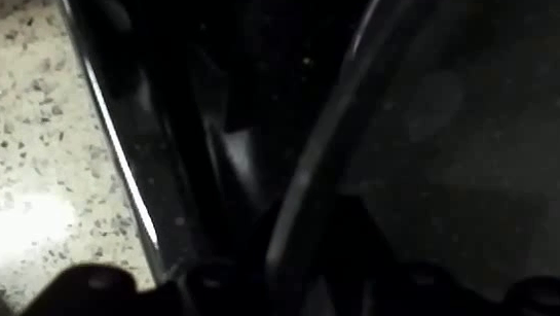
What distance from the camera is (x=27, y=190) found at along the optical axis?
9.49 inches

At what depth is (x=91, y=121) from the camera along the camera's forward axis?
233 millimetres

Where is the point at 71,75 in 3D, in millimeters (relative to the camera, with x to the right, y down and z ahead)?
(-63, -25, 224)

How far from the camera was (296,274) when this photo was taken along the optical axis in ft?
0.447

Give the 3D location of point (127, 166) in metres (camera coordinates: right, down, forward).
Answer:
(-0.037, 0.002, 0.178)

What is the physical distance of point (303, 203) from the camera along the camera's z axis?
0.142m

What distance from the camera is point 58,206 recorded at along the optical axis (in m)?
0.246

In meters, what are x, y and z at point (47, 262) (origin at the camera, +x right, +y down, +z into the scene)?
(-0.082, 0.037, 0.257)

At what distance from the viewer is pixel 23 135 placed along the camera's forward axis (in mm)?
230

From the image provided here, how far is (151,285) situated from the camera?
27.1 cm

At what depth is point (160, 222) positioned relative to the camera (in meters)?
0.188

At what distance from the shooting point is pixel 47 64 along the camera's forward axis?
0.220 meters
